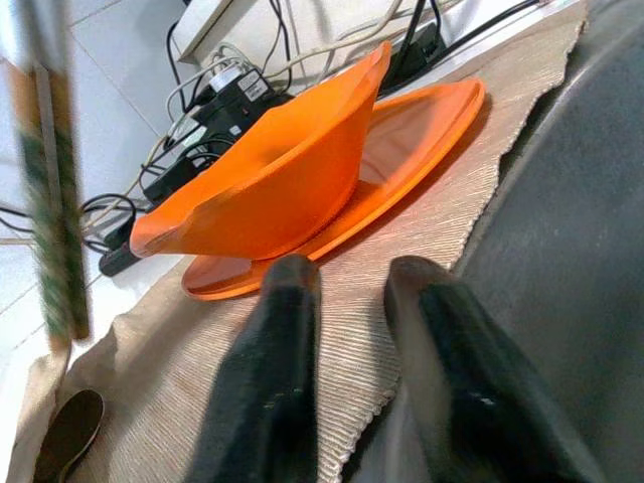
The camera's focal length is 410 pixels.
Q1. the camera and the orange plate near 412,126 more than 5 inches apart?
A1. Yes

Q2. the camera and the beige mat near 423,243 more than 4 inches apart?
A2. Yes

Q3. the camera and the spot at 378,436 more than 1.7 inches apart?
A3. Yes

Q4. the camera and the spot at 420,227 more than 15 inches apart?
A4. No

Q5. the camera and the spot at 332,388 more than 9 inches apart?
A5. No

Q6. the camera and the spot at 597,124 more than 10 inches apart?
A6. No

